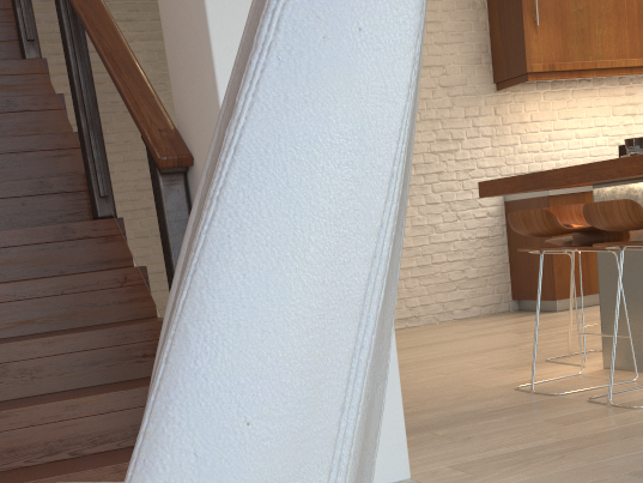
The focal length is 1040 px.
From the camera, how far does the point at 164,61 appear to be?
8.99m

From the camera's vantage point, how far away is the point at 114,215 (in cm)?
418

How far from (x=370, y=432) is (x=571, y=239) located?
469cm

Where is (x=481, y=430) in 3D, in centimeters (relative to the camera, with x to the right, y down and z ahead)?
(59, 68, 379)

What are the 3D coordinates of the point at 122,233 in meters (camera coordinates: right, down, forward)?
(-0.74, -0.02, 4.09)

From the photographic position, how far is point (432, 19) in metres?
8.16

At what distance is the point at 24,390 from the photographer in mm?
3590

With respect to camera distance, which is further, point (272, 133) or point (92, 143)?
point (92, 143)

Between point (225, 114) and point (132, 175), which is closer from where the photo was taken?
point (225, 114)

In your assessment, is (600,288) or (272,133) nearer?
(272,133)

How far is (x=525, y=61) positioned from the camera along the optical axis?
7942 mm

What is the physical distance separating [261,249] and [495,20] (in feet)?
25.8

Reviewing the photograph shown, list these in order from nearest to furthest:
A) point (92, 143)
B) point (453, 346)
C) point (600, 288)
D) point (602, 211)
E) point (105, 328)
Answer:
point (105, 328), point (602, 211), point (92, 143), point (600, 288), point (453, 346)

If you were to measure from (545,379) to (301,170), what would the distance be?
4288mm

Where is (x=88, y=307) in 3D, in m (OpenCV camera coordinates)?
(-0.85, 0.24, 3.93)

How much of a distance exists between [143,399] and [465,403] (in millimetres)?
1535

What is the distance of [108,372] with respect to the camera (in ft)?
12.1

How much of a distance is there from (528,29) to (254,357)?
7.59 m

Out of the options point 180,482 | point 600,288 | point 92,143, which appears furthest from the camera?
point 600,288

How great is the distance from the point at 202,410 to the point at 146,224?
312 centimetres

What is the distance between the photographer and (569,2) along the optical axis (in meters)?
8.12

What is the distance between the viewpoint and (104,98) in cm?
401

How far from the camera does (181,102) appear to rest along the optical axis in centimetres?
334
